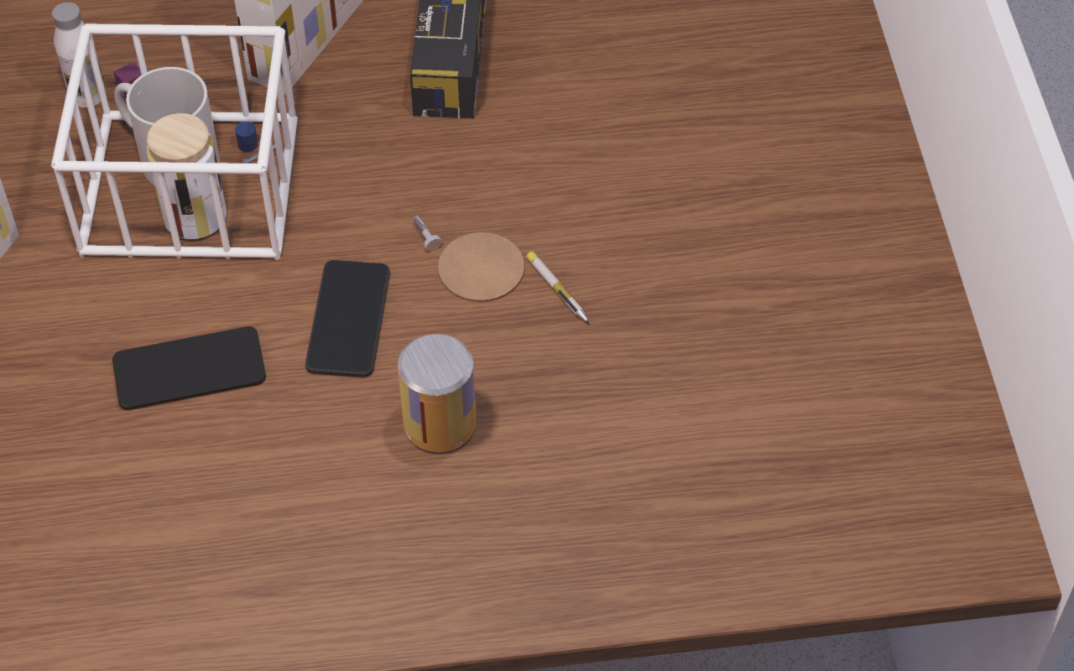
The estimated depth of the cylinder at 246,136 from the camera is 2.25 m.
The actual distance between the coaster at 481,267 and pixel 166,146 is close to 0.36 m.
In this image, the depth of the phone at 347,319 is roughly 2.12 m.
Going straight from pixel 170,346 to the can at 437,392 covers 0.33 m.
